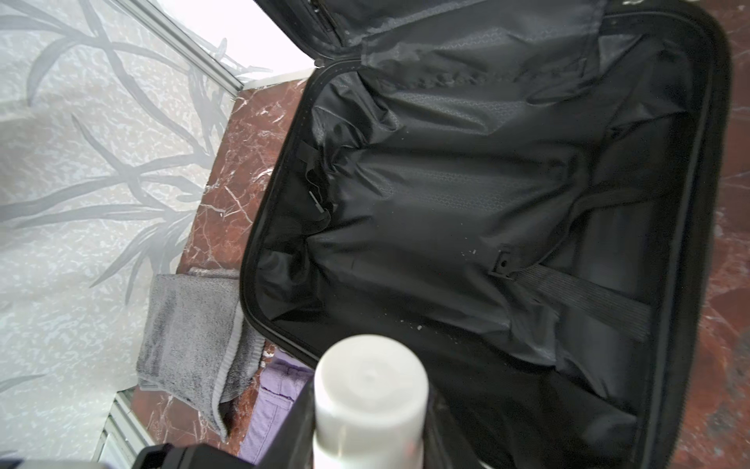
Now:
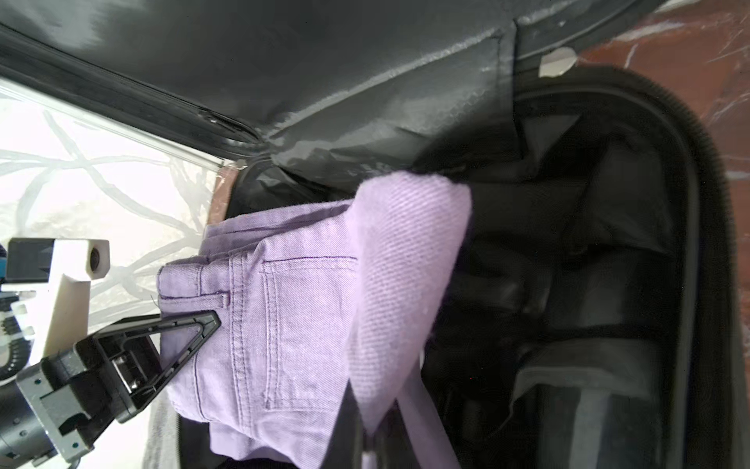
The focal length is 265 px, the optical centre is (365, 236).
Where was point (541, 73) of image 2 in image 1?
[625, 2]
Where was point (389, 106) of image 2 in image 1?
[500, 17]
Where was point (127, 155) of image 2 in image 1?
[149, 50]
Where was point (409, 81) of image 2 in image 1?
out of view
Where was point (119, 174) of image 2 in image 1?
[139, 67]
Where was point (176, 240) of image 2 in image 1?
[185, 154]
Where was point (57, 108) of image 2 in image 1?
out of view
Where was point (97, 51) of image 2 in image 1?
out of view
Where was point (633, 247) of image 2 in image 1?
[662, 114]
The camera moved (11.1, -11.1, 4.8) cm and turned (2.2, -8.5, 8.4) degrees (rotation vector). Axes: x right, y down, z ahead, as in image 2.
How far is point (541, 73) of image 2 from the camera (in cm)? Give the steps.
Same point in image 1: (625, 2)
Lens distortion: small, but non-square pixels can throw off triangulation
Depth by eye ≈ 12.4 cm
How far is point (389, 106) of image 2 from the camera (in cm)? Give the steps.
Same point in image 1: (500, 17)
Lens distortion: small, but non-square pixels can throw off triangulation
Depth by eye ≈ 17.6 cm
